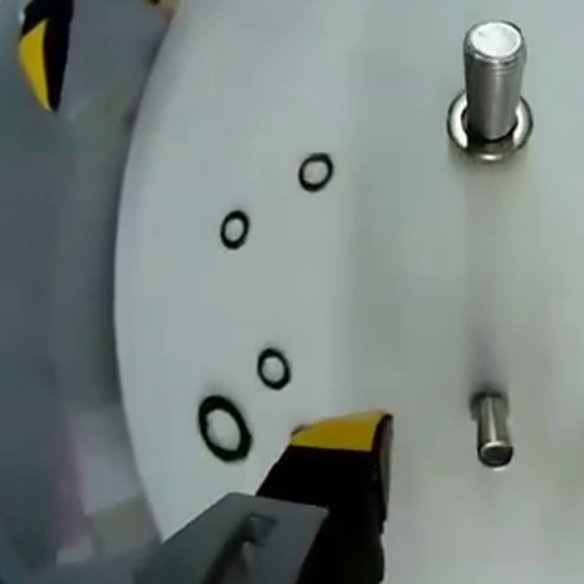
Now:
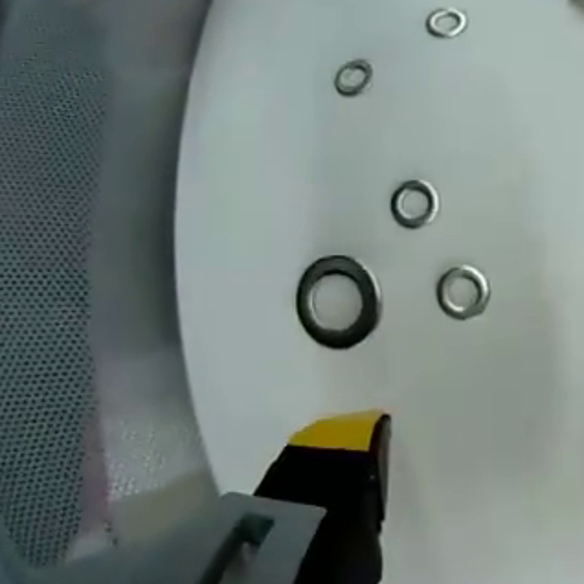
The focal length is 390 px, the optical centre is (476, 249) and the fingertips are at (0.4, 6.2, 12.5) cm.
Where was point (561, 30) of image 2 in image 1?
[438, 189]
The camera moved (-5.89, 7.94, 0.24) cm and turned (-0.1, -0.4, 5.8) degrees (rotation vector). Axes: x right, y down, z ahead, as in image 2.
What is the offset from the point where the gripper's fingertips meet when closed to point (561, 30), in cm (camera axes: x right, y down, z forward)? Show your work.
Same point in image 1: (438, 189)
Lens distortion: too large to triangulate
Depth by eye ~ 15.9 cm
Right of the camera ~ 3.9 cm
Down from the camera ~ -10.3 cm
From the fingertips = (right, down, depth) - fingertips = (3.9, -10.3, 15.9) - (0.4, 6.2, 12.5) = (3.5, -16.5, 3.4) cm
Would closing now pinch that exact spot? no
